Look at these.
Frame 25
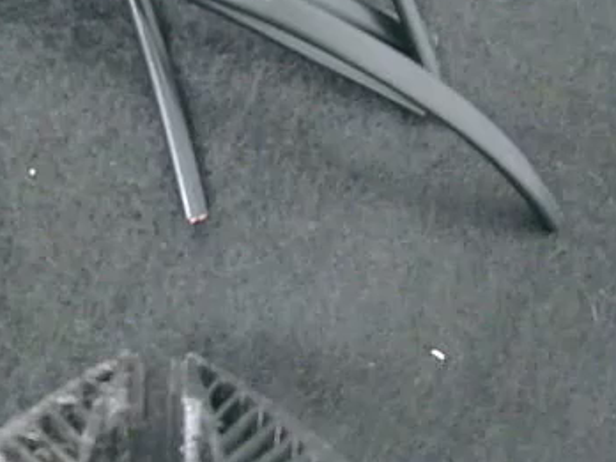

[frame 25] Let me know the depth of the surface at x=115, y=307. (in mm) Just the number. 131
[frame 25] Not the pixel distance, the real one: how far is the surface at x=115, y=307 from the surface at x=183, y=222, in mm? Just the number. 19
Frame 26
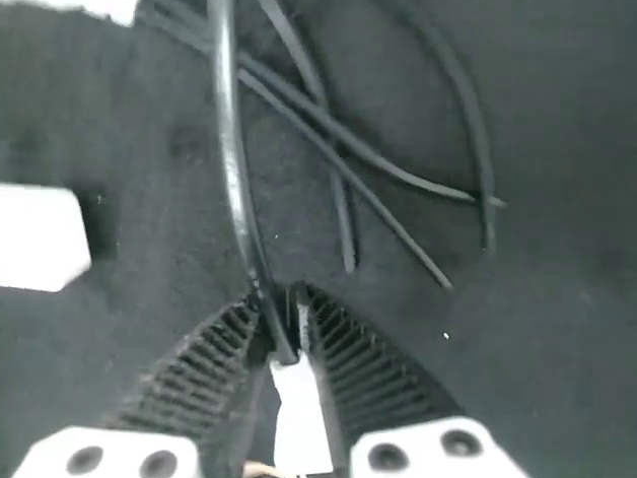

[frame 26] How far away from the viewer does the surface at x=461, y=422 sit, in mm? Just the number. 79
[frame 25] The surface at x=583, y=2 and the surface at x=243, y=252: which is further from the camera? surface at x=583, y=2
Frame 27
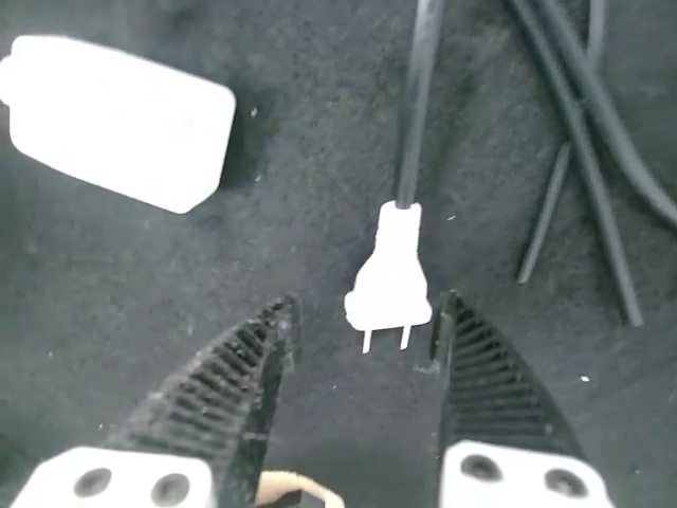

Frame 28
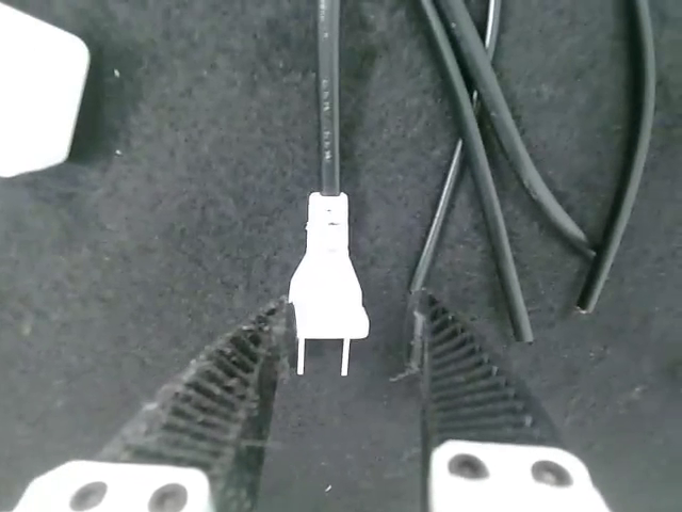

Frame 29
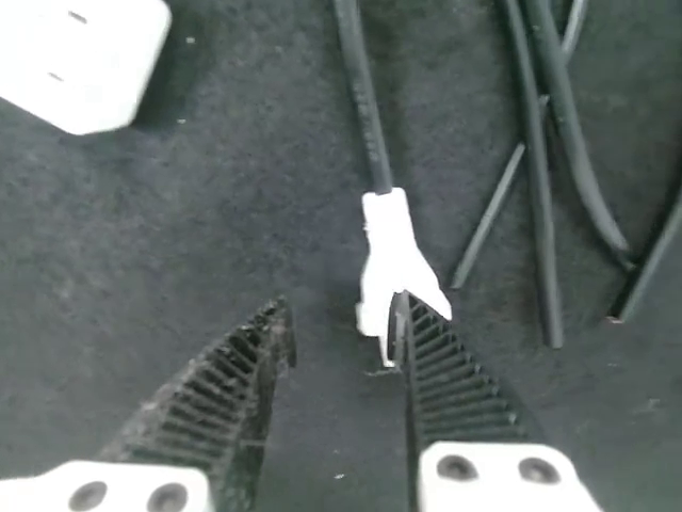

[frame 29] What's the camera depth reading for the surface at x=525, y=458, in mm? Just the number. 76
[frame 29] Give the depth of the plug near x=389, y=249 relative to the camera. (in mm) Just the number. 129
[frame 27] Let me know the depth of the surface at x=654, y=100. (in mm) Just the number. 126
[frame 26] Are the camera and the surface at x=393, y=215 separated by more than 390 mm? no
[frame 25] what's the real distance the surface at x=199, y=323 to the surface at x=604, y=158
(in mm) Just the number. 83
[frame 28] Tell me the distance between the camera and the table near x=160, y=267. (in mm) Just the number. 130
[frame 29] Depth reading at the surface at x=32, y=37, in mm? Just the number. 91
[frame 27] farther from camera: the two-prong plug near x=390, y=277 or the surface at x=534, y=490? two-prong plug near x=390, y=277
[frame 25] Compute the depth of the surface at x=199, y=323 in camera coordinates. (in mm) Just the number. 135
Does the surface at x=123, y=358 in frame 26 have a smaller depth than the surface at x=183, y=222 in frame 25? no
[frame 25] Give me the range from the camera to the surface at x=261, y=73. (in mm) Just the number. 144
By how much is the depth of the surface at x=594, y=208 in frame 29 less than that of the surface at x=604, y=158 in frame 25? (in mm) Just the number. 30
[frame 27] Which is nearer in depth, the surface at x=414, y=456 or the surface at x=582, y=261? surface at x=582, y=261
